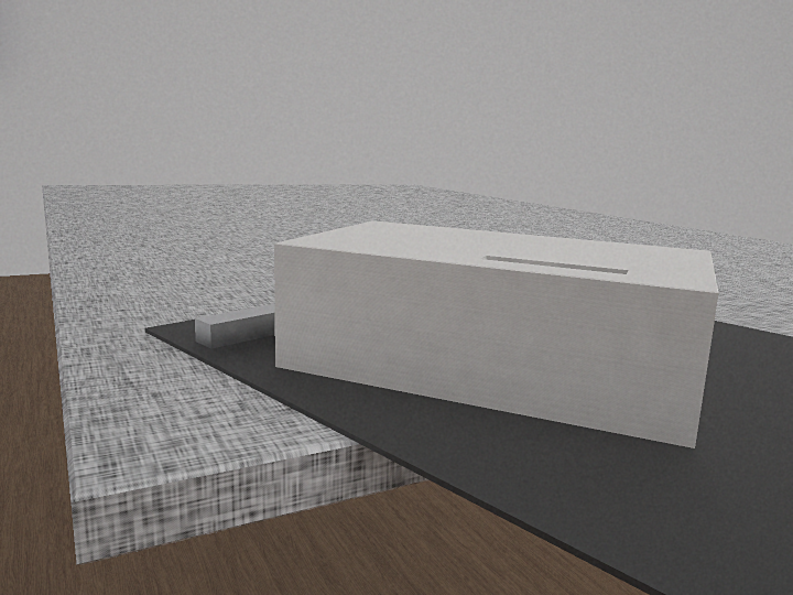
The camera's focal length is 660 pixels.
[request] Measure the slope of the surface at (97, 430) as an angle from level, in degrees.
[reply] 0°
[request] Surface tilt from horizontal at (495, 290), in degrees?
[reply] 90°
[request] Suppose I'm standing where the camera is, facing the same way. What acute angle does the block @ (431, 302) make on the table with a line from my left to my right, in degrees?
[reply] 24°
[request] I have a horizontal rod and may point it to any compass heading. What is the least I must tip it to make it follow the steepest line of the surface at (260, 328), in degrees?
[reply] 90°
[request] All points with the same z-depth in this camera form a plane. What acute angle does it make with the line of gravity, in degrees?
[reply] 14°
